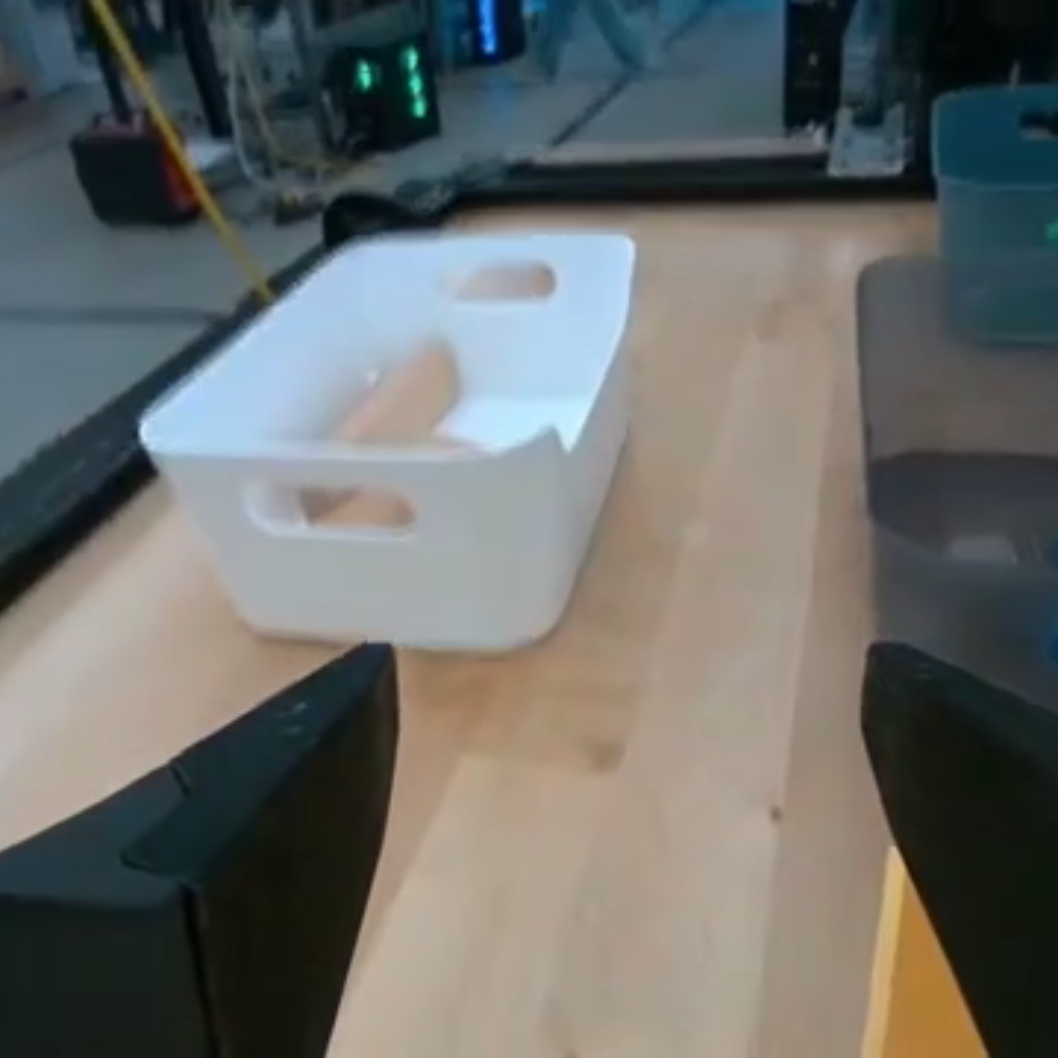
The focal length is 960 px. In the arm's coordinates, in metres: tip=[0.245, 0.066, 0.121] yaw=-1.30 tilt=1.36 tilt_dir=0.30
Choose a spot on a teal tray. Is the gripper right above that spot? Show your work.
Teal tray: at (1033, 271)
Spot straight below the gripper: below the picture
Error right in the picture ≈ 0.164 m
Error up in the picture ≈ 0.261 m
Picture right, in the arm's axes = (cos(yaw), sin(yaw)) = (cos(-1.30), sin(-1.30)) = (0.267, -0.964)
Picture up, in the arm's axes = (-sin(yaw), cos(yaw)) = (0.964, 0.267)
Move = error right × picture right + error up × picture up = 0.164 × (0.267, -0.964) + 0.261 × (0.964, 0.267) = (0.295, -0.088) m
New position = tip + move = (0.245, 0.066) + (0.295, -0.088) = (0.540, -0.022) m
Length of the move = √(0.295² + (-0.088)²) = 0.308 m
Lined up (within 0.02 m)? 0.308 ≥ 0.02, so no
